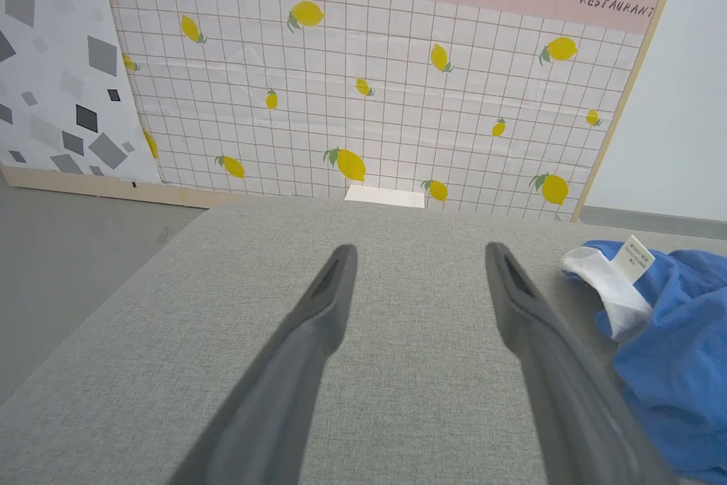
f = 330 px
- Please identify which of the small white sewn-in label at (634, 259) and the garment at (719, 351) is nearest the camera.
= garment
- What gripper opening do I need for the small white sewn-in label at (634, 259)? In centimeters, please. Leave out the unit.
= 2.3
